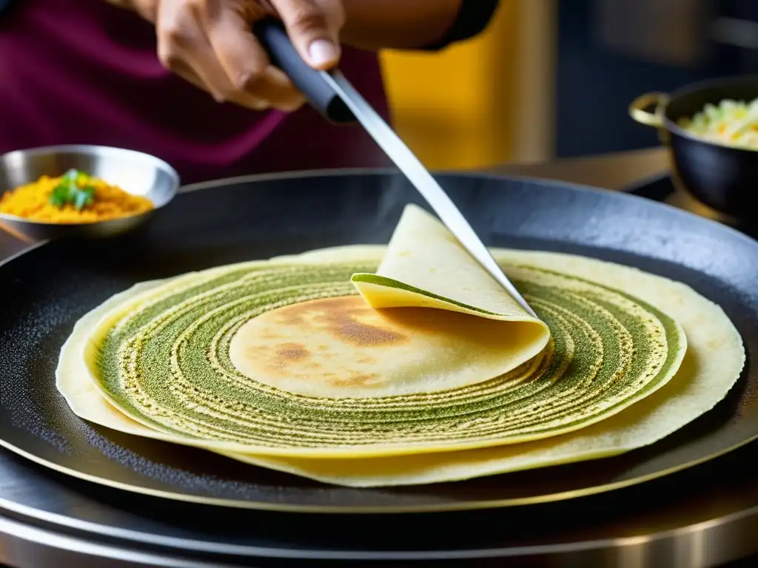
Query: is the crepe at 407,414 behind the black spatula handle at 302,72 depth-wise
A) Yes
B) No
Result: B) No
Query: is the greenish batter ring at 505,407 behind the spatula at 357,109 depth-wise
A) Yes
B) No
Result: B) No
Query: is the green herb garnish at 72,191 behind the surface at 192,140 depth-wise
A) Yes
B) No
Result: B) No
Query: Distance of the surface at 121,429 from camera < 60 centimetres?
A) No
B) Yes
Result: A) No
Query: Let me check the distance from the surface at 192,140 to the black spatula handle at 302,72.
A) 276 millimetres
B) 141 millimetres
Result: A) 276 millimetres
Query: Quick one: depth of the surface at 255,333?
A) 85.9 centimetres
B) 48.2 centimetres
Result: A) 85.9 centimetres
